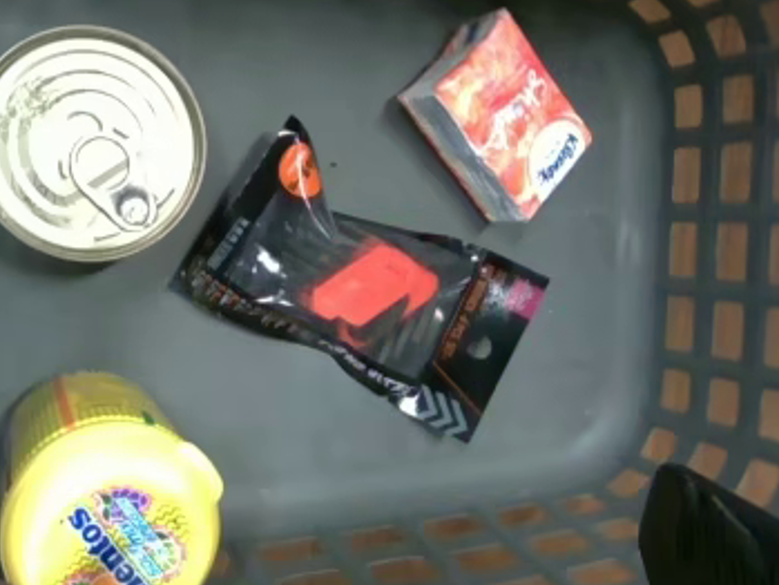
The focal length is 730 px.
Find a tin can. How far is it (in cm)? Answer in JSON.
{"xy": [85, 141], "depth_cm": 23.3}
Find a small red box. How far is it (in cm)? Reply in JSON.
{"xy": [505, 112], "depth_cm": 28.9}
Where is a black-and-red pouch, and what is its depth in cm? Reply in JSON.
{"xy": [362, 282], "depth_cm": 28.4}
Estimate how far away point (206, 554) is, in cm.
18.8
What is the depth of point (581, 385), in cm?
34.7
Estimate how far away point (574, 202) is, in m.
0.343
